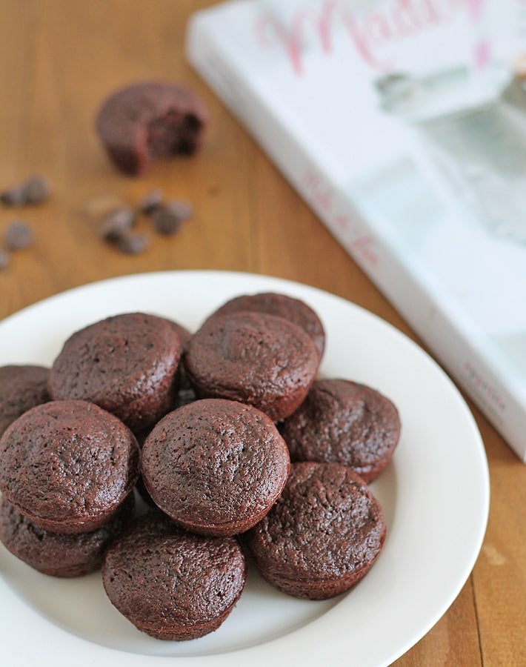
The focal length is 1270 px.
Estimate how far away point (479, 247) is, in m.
0.36
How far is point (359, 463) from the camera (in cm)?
29.0
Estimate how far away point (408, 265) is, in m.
0.35
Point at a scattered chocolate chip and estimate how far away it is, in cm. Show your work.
Pixel: (171, 217)
Endpoints: (155, 229), (187, 204)
Apparent size = √((187 - 155)² + (229 - 204)²) = 41 px
Real size ≈ 1.2 cm
Distance = focal length · real size / apparent size = 1270 · 1.2 / 41 = 37.2 cm
